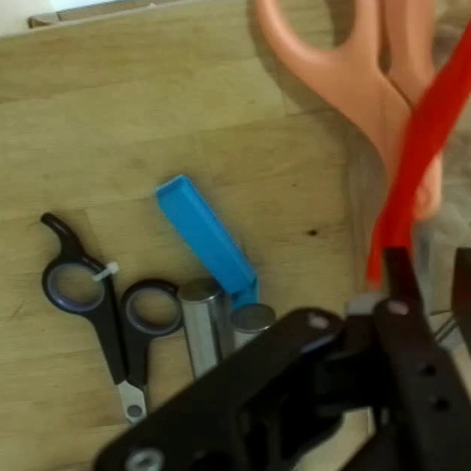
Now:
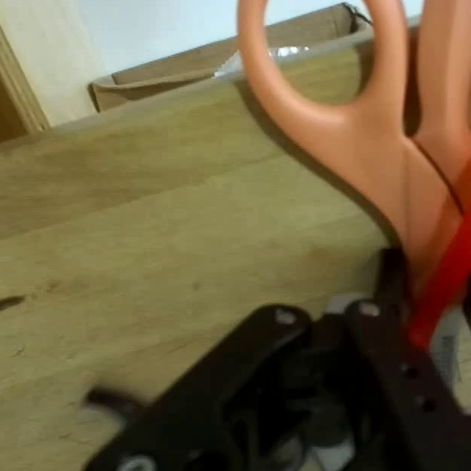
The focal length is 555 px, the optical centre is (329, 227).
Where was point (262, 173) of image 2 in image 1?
[94, 95]
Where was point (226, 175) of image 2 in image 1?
[67, 93]
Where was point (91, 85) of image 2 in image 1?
[30, 18]
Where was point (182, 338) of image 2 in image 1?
[37, 216]
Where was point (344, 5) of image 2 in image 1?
out of view
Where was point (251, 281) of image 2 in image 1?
[88, 178]
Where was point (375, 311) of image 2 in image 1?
on the gripper
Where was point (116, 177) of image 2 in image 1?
out of view
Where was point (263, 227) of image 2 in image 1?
[96, 137]
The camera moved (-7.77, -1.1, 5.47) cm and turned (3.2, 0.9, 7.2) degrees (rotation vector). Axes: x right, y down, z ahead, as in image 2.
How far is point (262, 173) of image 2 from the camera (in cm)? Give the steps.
Match in image 1: (94, 95)
Lens distortion: small
With the camera's turn undone = (94, 95) rotated by (-3.2, -0.9, -7.2) degrees = (73, 157)
Disparity in x = 73 - 262 = -189 px
Pixels from centre = 73 - 329 = -256 px
Depth = (focal length · move right - pixels from centre · move ahead) / disparity = (555 · (-7.77) - (-256) · 5.47) / (-189) = (-4312.35 - (-1400.32)) / (-189) = -2912.03 / (-189) = 15.4 cm
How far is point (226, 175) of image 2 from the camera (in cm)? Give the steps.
Match in image 1: (67, 93)
Lens distortion: small
With the camera's turn undone = (67, 93) rotated by (-3.2, -0.9, -7.2) degrees = (46, 159)
Disparity in x = 46 - 226 = -180 px
Pixels from centre = 46 - 329 = -283 px
Depth = (focal length · move right - pixels from centre · move ahead) / disparity = (555 · (-7.77) - (-283) · 5.47) / (-180) = (-4312.35 - (-1548.01)) / (-180) = -2764.34 / (-180) = 15.4 cm
